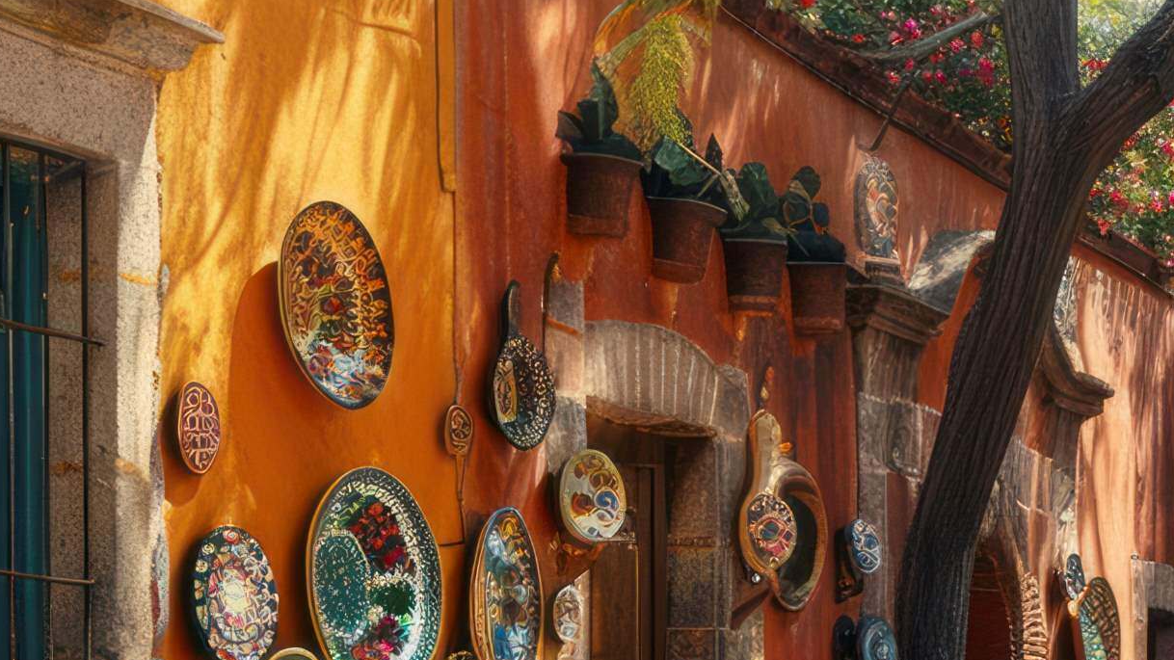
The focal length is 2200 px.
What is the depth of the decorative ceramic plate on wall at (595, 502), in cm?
699.2
